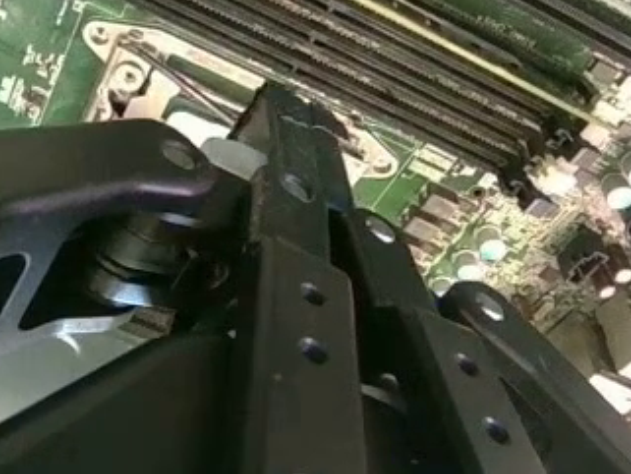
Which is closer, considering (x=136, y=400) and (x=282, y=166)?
(x=136, y=400)

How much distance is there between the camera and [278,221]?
10.8 centimetres

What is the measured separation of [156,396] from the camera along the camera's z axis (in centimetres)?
7.6

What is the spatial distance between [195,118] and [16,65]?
0.056 meters

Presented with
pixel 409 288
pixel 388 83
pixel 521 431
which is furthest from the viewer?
pixel 388 83

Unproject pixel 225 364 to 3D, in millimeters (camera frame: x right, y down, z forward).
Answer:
(-10, 14, 85)

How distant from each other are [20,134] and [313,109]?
7.2cm

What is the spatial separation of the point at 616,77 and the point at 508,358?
14.1 cm

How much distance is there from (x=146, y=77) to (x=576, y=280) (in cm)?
15.0

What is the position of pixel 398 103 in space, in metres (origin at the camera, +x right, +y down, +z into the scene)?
(0.023, -0.039, 0.226)

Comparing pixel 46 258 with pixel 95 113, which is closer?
pixel 46 258

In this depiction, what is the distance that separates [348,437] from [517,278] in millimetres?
211

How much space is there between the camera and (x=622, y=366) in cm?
26.3

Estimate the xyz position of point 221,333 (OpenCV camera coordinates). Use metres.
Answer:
(-0.011, 0.011, 0.090)

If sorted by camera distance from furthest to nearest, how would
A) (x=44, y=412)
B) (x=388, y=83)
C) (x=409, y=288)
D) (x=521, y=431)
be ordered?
(x=388, y=83), (x=409, y=288), (x=521, y=431), (x=44, y=412)

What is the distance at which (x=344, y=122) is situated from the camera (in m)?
0.231

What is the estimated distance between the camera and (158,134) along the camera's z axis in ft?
0.359

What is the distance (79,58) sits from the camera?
220 millimetres

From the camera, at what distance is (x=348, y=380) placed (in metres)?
0.082

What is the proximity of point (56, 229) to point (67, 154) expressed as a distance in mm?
11

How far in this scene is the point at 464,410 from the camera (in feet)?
0.282

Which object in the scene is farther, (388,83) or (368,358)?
(388,83)

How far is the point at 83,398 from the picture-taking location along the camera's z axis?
0.236ft
